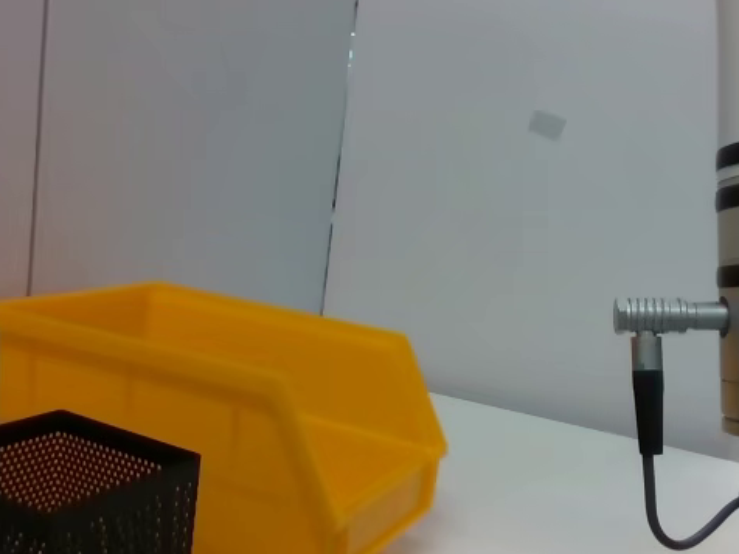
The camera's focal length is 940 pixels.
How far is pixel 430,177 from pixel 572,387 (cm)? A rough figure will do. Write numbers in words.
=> twenty-four centimetres
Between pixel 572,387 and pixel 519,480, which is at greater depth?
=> pixel 572,387
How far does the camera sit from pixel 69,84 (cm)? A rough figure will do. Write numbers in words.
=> fifty-eight centimetres
